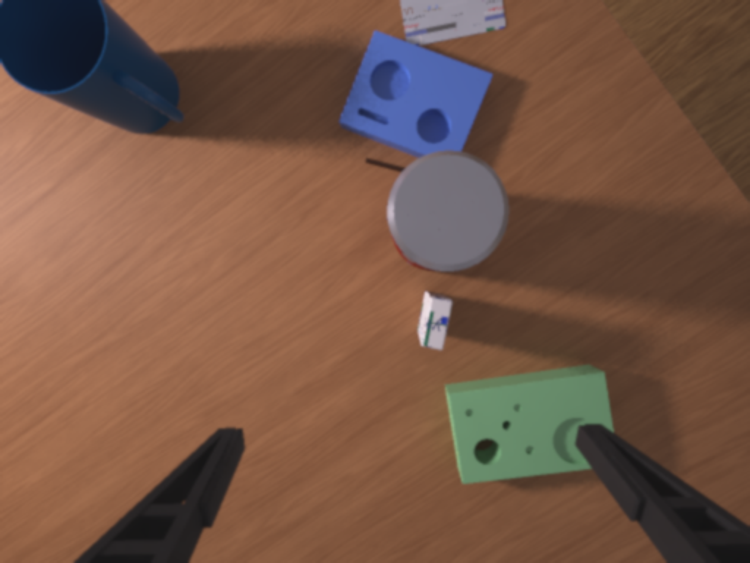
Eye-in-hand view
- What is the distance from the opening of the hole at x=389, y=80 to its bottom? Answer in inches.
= 0.3
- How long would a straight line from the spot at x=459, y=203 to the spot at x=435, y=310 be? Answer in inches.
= 3.0
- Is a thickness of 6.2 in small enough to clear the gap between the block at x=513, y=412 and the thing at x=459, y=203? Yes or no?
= No
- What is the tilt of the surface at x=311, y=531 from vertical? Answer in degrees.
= 90
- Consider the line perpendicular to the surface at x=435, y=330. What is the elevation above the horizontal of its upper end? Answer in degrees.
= 90
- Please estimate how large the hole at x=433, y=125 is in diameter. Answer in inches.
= 1.2
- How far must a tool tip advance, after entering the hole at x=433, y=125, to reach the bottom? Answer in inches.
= 0.5
